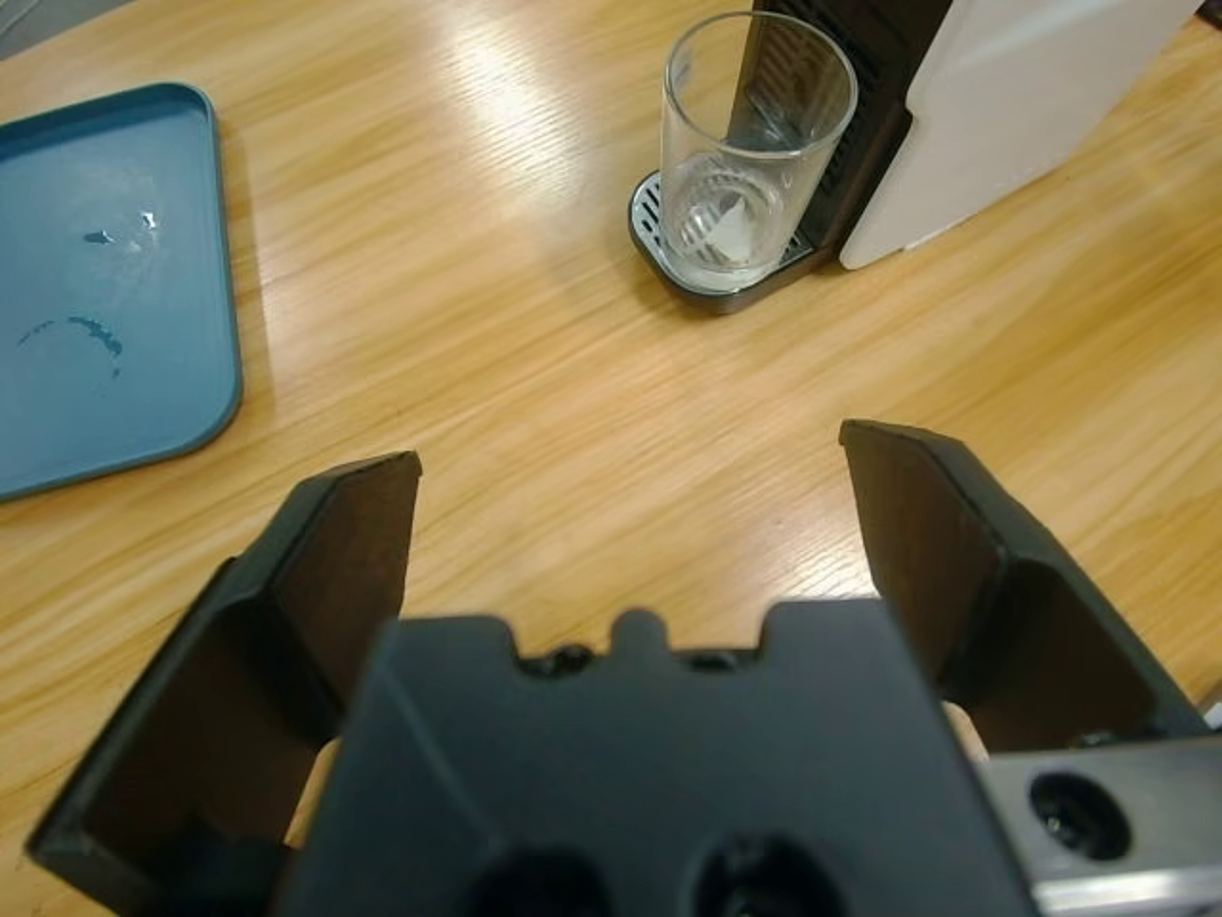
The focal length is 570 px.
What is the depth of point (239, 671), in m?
0.074
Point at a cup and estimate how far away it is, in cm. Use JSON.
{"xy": [757, 86], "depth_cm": 26.2}
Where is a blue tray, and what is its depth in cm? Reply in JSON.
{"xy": [121, 363], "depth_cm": 28.4}
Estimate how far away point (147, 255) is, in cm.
30.1
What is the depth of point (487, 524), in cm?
27.2
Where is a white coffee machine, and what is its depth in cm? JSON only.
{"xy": [982, 90], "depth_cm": 21.7}
